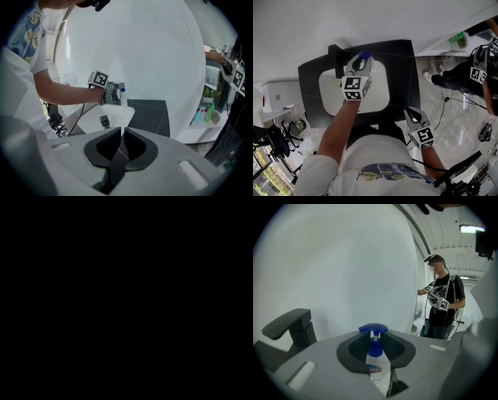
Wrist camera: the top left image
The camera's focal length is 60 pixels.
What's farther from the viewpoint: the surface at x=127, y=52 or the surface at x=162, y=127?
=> surface at x=127, y=52
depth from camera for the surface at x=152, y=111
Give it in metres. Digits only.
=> 0.30
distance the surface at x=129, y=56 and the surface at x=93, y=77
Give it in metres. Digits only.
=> 0.30
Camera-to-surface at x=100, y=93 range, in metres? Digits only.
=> 0.25
